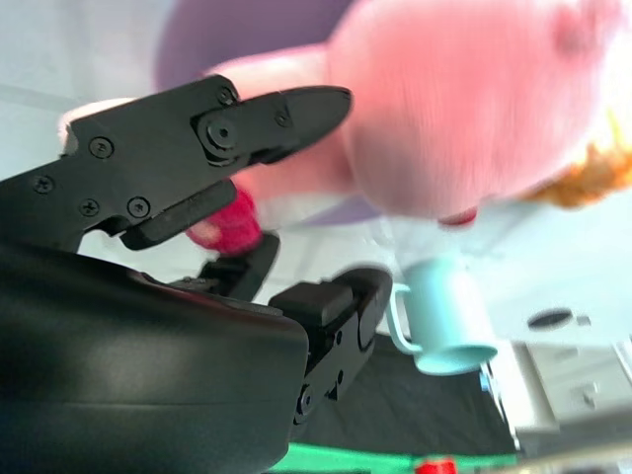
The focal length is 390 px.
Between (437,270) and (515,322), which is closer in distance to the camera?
(437,270)

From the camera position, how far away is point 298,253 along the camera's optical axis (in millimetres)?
369

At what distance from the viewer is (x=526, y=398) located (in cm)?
163.5

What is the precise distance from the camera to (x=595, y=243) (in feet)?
1.271

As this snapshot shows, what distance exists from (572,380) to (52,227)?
196.1 centimetres

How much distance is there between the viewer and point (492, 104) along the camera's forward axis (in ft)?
0.381

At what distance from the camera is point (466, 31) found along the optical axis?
11.2 cm

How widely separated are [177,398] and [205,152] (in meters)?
0.050

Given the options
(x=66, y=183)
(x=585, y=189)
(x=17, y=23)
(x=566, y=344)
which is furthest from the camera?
(x=566, y=344)

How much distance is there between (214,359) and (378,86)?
0.321ft

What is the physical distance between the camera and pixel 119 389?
0.181 ft

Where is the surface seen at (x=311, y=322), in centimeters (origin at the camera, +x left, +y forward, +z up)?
(0.2, 11.0, -2.3)

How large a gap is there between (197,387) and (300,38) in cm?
19.5

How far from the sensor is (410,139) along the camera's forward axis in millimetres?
125

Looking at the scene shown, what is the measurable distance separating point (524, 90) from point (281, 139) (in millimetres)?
74

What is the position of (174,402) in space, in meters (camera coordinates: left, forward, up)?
(0.023, 0.061, -0.026)

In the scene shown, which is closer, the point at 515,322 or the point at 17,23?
the point at 17,23

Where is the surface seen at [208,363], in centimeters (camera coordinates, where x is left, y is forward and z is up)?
(1.9, 6.5, -2.1)

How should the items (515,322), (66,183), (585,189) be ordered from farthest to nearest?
(515,322) > (585,189) > (66,183)

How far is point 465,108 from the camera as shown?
11.8 centimetres

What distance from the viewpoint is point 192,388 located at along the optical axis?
0.207 feet

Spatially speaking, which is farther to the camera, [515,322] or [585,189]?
[515,322]

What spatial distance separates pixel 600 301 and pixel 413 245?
31.2cm
